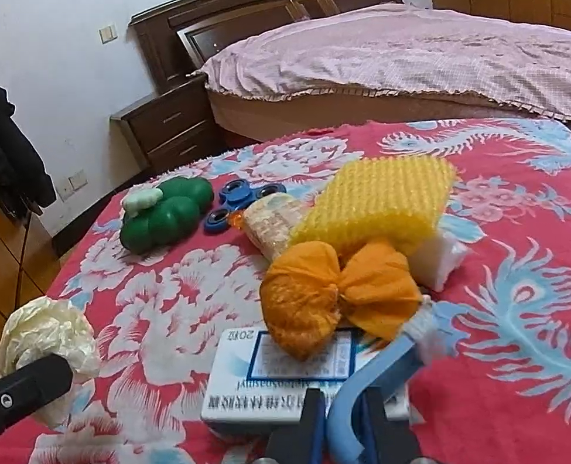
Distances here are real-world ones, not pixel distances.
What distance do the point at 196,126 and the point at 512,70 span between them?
1405 millimetres

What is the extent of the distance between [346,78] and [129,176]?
1.407 meters

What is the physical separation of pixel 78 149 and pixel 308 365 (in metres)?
1.985

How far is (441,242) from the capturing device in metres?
0.160

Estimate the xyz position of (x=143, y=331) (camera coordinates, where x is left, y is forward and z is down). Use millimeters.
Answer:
(97, 222, 62)

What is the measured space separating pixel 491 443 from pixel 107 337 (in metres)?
0.246

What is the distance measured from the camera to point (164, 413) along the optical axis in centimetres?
16.5

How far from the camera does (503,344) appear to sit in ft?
0.453

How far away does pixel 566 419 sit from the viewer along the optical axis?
9.9cm

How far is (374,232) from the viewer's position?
0.545 ft

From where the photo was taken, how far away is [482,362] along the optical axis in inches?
5.33

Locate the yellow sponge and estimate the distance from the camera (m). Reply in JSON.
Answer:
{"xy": [376, 206], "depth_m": 0.175}

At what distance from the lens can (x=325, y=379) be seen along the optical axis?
13.4 cm

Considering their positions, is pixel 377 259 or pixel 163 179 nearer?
pixel 377 259

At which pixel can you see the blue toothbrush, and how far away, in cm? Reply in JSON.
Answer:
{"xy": [378, 377], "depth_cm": 11.1}

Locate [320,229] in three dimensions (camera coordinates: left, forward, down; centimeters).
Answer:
(-1.8, 18.5, -0.1)

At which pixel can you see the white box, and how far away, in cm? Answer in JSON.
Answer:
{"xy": [279, 379], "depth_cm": 14.0}

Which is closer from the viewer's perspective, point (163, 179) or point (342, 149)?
point (342, 149)

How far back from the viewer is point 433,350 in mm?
115

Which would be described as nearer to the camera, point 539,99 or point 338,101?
point 539,99

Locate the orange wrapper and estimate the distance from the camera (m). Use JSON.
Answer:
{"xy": [332, 296], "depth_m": 0.146}
